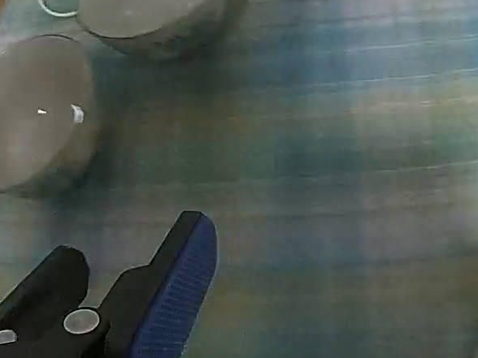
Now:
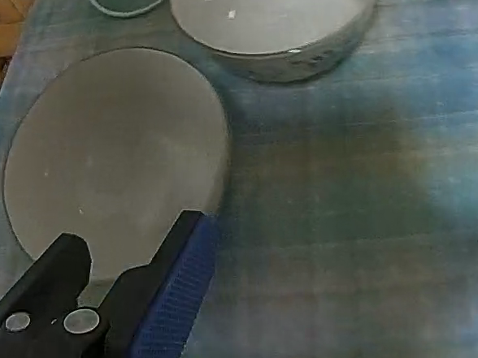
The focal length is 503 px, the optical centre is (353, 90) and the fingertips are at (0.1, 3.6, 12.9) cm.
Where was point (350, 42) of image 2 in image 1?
[208, 30]
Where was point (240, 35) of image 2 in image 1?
[132, 30]
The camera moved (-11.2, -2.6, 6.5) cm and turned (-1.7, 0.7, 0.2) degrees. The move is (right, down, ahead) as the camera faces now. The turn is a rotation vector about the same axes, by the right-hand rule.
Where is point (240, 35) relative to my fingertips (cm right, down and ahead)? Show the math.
In image 1: (132, 30)
Lens distortion: too large to triangulate
Depth by eye ≈ 30.7 cm
Right of the camera ≈ -7.1 cm
Down from the camera ≈ -3.5 cm
From the fingertips = (right, down, depth) − fingertips = (-7.1, -3.5, 30.7) − (0.1, 3.6, 12.9) = (-7.2, -7.1, 17.8) cm
Would closing now pinch that exact spot? no
